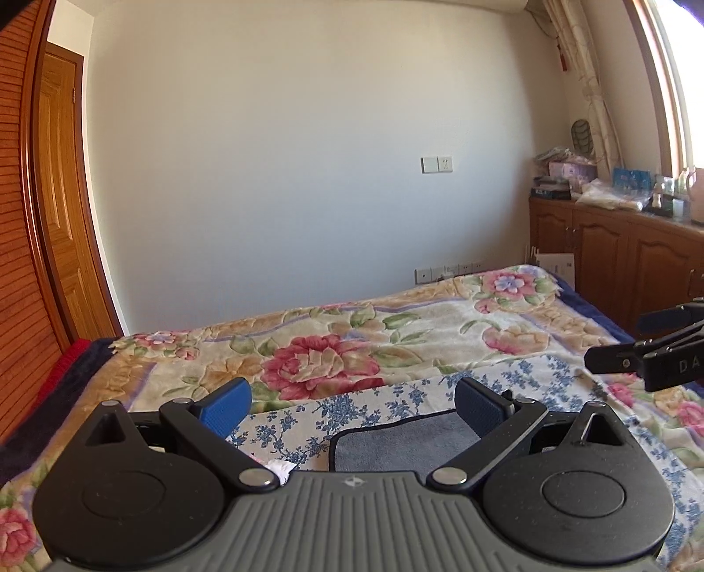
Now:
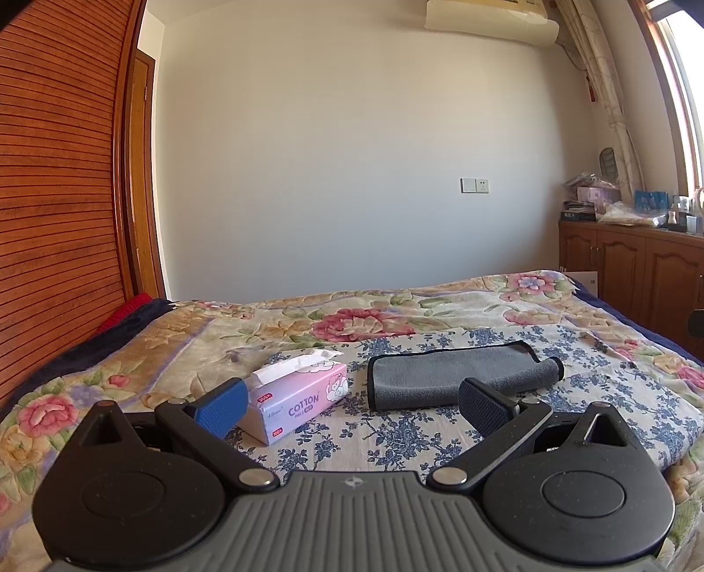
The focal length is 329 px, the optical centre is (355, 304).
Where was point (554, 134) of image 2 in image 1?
[522, 105]
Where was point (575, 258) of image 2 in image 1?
[548, 238]
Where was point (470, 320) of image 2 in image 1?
[445, 350]
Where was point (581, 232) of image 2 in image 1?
[555, 211]
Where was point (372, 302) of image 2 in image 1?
[330, 324]
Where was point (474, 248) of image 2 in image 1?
[439, 233]
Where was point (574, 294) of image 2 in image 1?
[558, 296]
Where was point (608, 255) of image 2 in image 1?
[586, 237]
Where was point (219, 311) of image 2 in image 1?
[161, 350]
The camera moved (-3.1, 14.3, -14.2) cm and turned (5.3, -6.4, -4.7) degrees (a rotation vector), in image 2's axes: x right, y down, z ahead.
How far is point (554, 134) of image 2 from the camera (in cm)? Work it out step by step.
Same point in image 1: (522, 105)
Lens distortion: too large to triangulate
Depth by eye ≈ 160.6 cm
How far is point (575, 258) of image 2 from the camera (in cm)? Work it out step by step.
Same point in image 1: (548, 238)
Lens distortion: too large to triangulate
Depth by eye ≈ 162.2 cm
